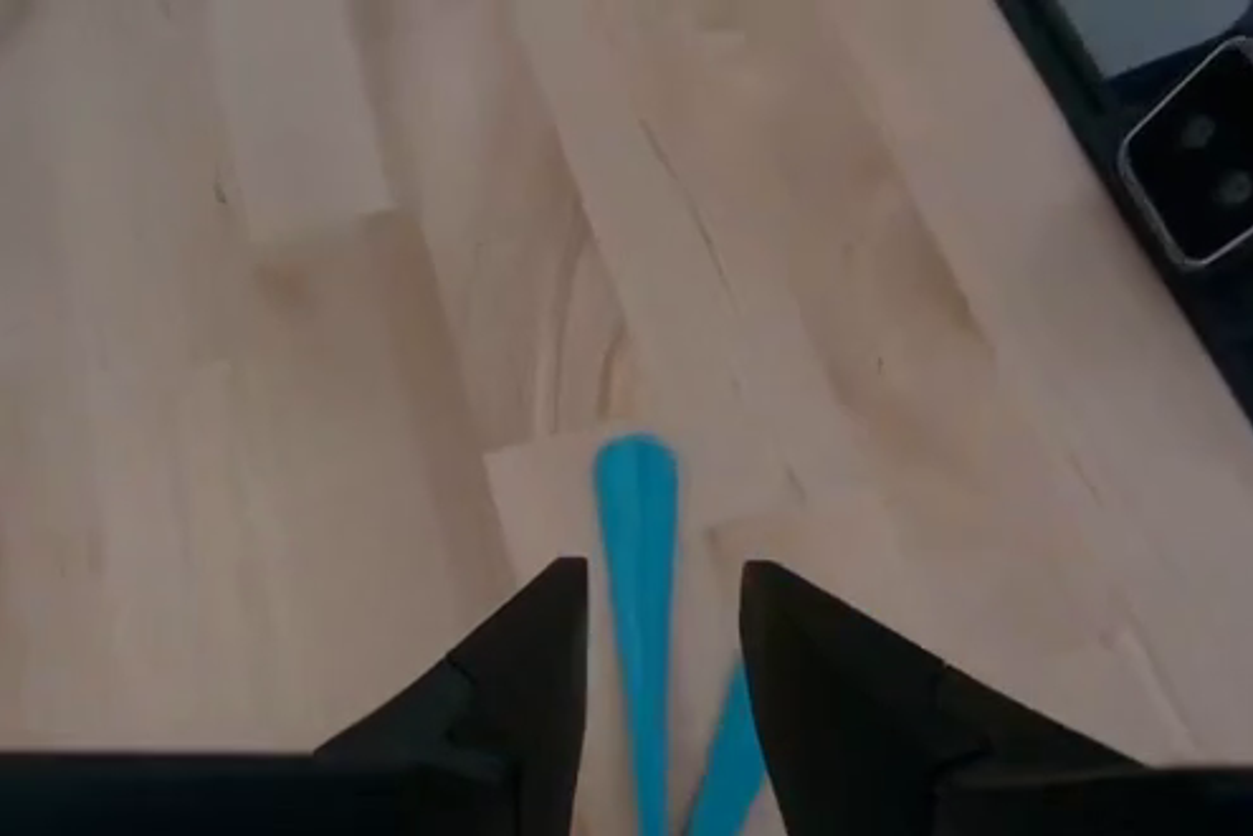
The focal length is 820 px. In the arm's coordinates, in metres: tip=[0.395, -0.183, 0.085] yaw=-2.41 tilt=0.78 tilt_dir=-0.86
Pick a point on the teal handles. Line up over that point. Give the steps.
Teal handles: pixel (646, 609)
Going straight down, the gripper lands at: (646, 695)
Gap right in the picture ≈ 0.000 m
Gap up in the picture ≈ 0.018 m
Picture right, in the arm's axes = (cos(yaw), sin(yaw)) = (cos(-2.41), sin(-2.41)) = (-0.744, -0.668)
Picture up, in the arm's axes = (-sin(yaw), cos(yaw)) = (0.668, -0.744)
Move = gap right × picture right + gap up × picture up = 0.000 × (-0.744, -0.668) + 0.018 × (0.668, -0.744) = (0.012, -0.013) m
Goal = tip + move = (0.395, -0.183) + (0.012, -0.013) = (0.407, -0.196) m
Length of the move = √(0.012² + (-0.013)²) = 0.018 m
Already lined up (within 0.02 m)? 0.018 < 0.02, so yes
